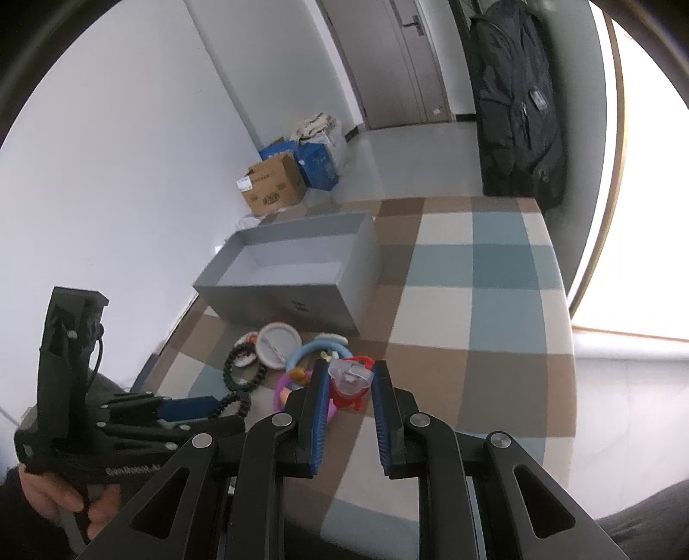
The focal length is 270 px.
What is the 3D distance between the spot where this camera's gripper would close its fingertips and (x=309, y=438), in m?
0.060

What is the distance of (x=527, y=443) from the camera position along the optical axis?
12.2cm

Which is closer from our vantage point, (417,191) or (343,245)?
(343,245)

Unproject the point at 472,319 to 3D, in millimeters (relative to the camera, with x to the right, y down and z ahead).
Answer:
(97, 16, 197)

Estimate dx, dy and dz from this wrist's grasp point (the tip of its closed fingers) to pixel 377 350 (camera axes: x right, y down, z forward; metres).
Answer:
(0.020, 0.004, 0.080)

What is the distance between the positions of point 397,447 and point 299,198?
1.240 m

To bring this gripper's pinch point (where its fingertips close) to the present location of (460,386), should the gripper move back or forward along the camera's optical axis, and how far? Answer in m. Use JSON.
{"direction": "forward", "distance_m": 0.037}

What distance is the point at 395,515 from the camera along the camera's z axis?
0.395 feet

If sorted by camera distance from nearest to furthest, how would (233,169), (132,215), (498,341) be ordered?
1. (498,341)
2. (132,215)
3. (233,169)

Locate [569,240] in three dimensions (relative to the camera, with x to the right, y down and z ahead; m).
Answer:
(0.397, -0.108, 0.354)

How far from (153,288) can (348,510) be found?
110.6 cm

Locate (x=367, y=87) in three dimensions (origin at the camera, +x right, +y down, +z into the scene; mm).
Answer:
(151, -1949, 1871)

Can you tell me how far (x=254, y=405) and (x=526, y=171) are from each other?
50.7 centimetres

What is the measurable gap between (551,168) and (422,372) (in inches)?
16.36

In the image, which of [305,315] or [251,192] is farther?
[251,192]

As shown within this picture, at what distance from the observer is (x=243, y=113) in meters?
1.110

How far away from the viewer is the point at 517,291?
19.7 centimetres

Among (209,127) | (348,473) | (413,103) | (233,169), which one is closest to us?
(348,473)

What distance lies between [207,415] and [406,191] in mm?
1256

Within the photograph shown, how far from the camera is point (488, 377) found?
16.2cm

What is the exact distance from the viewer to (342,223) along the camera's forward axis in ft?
0.840

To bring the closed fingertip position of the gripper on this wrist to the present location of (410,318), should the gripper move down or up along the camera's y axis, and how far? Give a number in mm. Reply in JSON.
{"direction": "up", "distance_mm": 21}

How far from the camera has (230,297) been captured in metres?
0.240

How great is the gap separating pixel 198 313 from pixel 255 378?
0.563 feet

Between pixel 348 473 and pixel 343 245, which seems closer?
pixel 348 473

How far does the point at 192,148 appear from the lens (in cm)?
89.4

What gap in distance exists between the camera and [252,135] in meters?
1.210
